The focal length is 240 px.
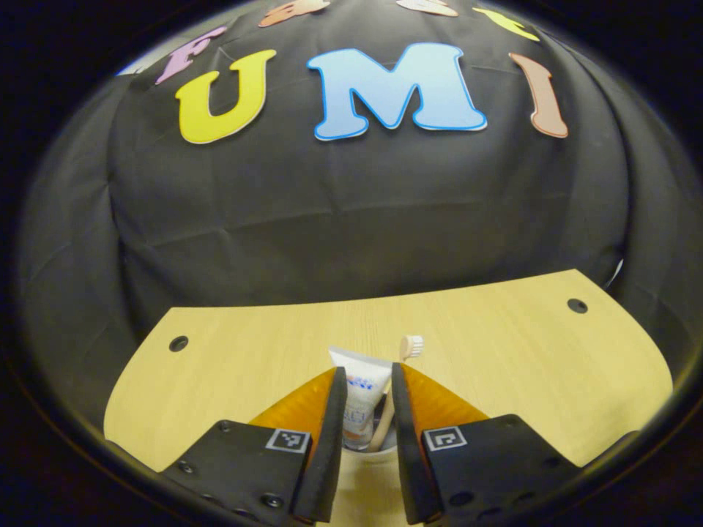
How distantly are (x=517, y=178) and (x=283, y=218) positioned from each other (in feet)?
2.096

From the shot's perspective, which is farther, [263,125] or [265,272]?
[265,272]

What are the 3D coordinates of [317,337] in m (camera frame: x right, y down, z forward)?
(-0.064, 0.154, 0.401)

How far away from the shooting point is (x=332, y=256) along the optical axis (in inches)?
24.21

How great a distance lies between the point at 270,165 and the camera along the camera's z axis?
0.522 meters

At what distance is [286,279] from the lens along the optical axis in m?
0.655

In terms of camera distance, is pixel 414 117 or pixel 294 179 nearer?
pixel 414 117

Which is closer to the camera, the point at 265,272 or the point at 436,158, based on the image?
the point at 436,158

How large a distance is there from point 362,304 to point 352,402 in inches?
12.99

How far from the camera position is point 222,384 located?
0.308 metres

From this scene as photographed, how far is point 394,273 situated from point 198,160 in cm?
69.1

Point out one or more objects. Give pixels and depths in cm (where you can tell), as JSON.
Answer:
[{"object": "toothpaste tube", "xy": [360, 399], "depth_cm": 13.9}, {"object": "toothbrush", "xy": [409, 347]}]

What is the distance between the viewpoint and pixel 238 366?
349 millimetres

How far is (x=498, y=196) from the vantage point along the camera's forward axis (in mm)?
492

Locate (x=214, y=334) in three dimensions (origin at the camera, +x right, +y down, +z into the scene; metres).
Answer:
(-0.307, 0.177, 0.430)

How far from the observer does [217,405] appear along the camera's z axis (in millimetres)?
266

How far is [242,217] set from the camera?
584 millimetres
